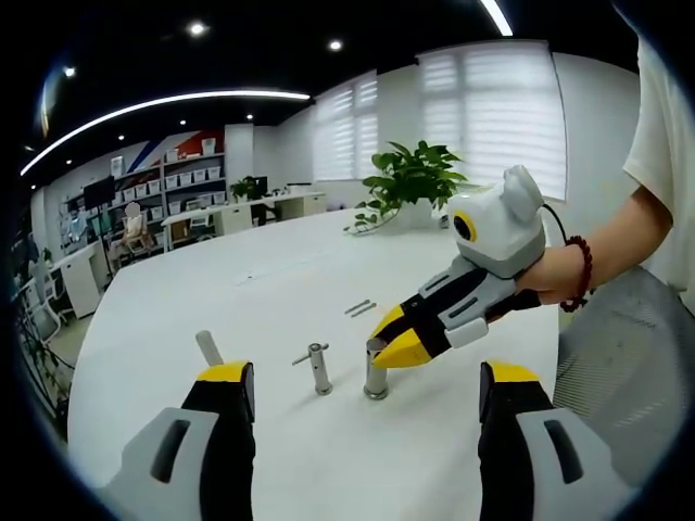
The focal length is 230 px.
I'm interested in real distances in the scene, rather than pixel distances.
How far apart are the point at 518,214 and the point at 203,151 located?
5477 millimetres

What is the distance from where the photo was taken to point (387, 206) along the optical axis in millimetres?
832

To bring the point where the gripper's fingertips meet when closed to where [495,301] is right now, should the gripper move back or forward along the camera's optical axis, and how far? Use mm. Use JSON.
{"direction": "forward", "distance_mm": 33}

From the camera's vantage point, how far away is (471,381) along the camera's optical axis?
21.4 cm

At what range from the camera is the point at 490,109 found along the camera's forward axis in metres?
1.707

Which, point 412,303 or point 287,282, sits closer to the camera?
point 412,303

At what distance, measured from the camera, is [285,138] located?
15.200 feet

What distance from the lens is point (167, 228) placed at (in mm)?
2683

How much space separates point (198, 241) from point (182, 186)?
4.241ft

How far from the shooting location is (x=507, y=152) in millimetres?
1753

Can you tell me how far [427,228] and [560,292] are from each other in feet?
2.591

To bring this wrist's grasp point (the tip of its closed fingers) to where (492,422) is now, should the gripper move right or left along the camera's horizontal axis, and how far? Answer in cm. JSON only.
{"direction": "right", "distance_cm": 4.5}

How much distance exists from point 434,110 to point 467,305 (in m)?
2.826

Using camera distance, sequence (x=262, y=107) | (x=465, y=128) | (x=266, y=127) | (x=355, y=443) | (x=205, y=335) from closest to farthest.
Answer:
1. (x=355, y=443)
2. (x=205, y=335)
3. (x=465, y=128)
4. (x=262, y=107)
5. (x=266, y=127)

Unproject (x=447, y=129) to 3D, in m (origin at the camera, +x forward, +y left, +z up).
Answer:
(2.137, -0.947, 1.520)

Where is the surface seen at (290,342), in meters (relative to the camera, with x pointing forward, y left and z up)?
(0.288, 0.099, -0.105)

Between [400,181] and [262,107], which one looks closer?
[400,181]

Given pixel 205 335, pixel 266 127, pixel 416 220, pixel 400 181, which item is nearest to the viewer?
pixel 205 335

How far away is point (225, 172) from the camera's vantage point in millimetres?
4102

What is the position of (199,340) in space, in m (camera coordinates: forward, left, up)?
(0.188, 0.175, -0.080)

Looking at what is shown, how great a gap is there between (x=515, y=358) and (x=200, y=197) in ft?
17.674

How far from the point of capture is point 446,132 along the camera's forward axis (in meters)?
2.166

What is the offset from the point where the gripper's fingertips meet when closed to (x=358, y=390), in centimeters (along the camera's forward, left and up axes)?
(10.1, 0.9, -7.4)

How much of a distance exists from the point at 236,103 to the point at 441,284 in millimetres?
5607

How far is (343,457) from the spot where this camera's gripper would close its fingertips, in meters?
0.109

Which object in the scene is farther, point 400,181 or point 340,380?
point 400,181

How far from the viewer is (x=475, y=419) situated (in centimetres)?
16.6
